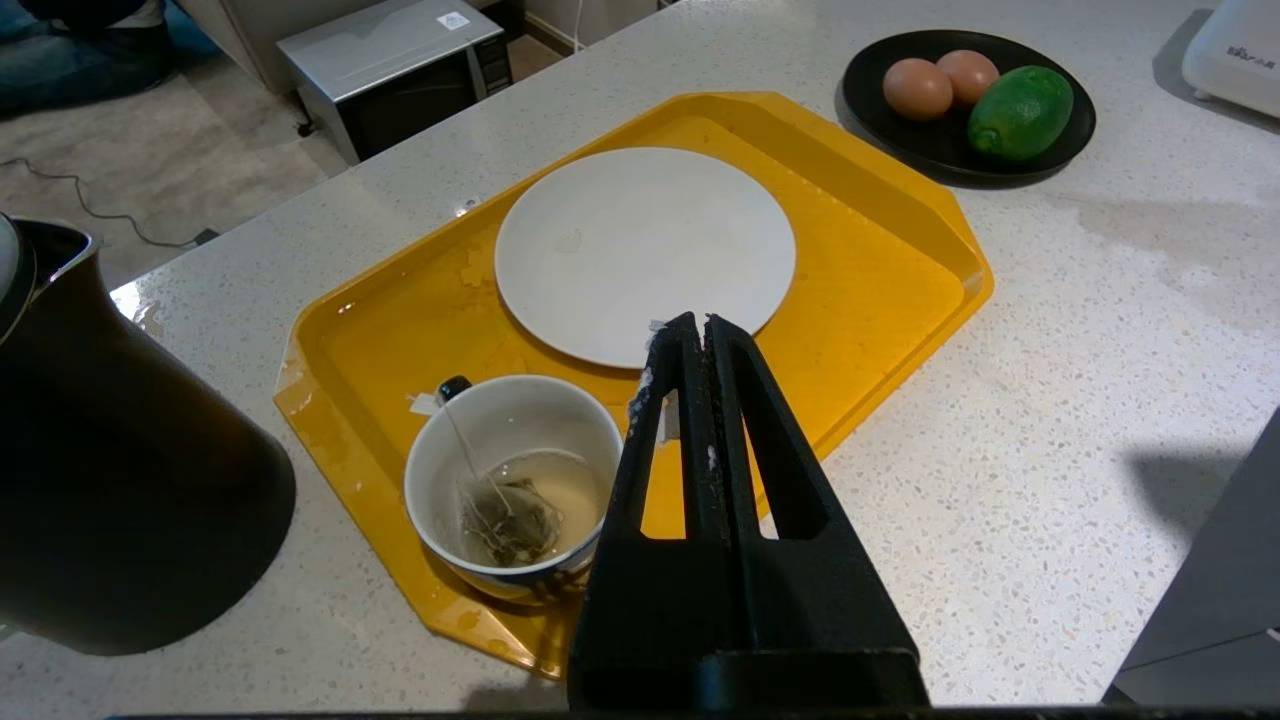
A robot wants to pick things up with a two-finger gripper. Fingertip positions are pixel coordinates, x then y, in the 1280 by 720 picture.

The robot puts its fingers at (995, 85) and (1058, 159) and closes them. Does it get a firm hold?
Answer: Yes

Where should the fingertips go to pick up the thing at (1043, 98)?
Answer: [[967, 99], [1070, 144]]

